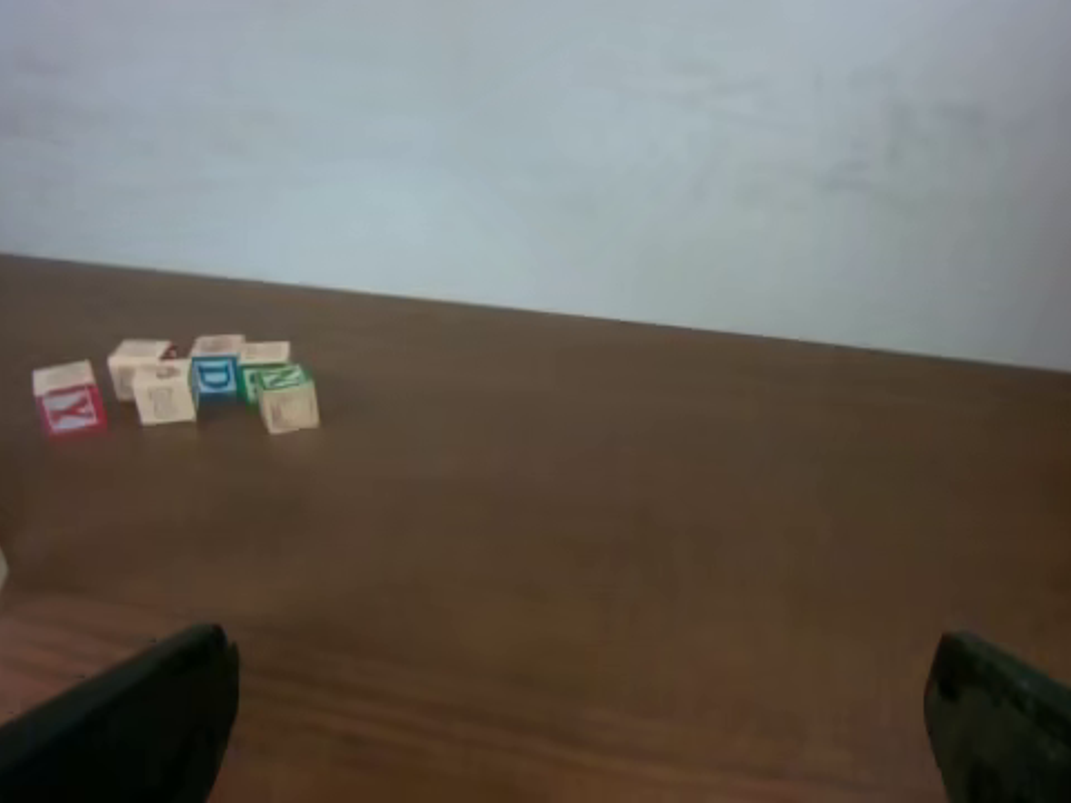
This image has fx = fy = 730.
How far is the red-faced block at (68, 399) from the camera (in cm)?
43.4
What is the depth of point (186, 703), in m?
0.083
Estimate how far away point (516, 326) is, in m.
0.607
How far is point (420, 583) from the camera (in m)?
0.342
